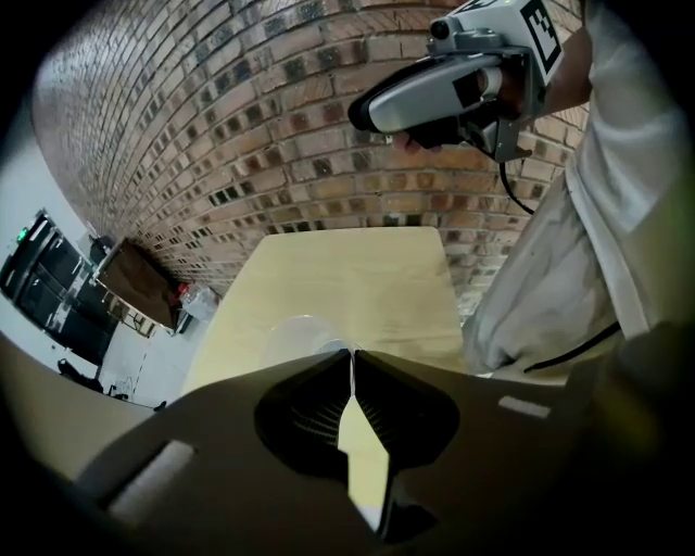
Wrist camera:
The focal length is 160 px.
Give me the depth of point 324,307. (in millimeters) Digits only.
346
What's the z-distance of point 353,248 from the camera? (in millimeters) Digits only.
449
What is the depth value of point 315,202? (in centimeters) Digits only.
45.6
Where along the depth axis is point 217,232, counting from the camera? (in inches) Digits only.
24.2
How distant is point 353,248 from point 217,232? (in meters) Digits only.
0.641
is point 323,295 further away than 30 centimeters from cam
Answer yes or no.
Yes.
